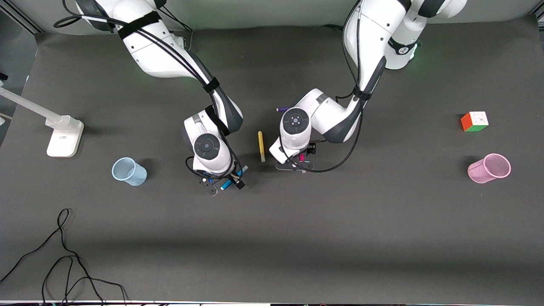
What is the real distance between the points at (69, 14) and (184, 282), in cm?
84.3
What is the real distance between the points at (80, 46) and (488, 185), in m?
1.882
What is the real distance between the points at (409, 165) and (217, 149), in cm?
76.0
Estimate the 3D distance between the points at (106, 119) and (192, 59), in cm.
72.4
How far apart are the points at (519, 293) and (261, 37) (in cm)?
138.3
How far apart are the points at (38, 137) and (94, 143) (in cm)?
26.1
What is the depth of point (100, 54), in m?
1.333
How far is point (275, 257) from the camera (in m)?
0.978
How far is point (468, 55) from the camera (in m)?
1.236
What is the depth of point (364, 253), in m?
0.970
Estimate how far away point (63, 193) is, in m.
1.096
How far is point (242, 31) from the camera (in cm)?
133.3
